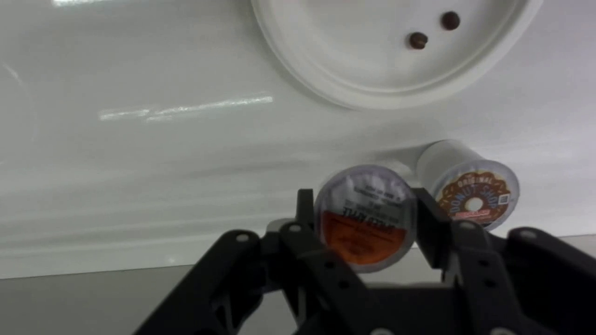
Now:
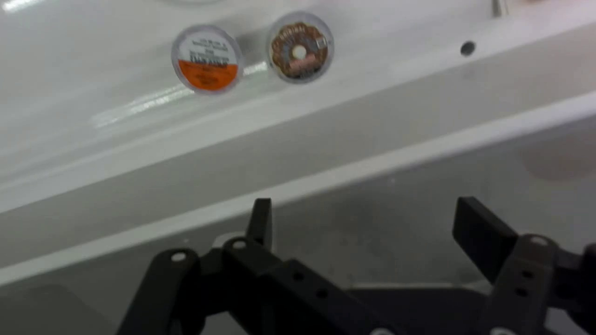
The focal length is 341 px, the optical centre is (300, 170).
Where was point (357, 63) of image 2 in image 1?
hidden
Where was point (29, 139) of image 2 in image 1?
[85, 207]
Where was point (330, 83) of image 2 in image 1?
hidden
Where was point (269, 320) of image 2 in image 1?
on the gripper
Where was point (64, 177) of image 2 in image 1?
[110, 255]
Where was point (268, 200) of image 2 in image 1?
on the gripper
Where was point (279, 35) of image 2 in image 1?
[458, 181]
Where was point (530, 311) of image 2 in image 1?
on the gripper
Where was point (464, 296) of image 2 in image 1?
on the gripper
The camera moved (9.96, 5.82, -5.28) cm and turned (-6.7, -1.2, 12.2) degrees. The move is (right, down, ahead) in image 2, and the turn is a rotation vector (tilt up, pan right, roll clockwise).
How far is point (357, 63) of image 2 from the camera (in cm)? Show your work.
In image 1: hidden, so can't triangulate
Estimated depth: about 29.5 cm
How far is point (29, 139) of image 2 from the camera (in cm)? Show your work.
In image 1: (85, 207)
Lens distortion: small
Without the rotation = (85, 207) rotated by (6.7, 1.2, -12.2) degrees = (106, 210)
Disparity in x = 106 - 29 = 77 px
Pixels from centre = 106 - 300 = -194 px
Depth = (focal length * move right - pixels from centre * move ahead) / disparity = (341 * 9.96 - (-194) * (-5.28)) / 77 = (3396.36 - 1024.32) / 77 = 2372.04 / 77 = 30.8 cm
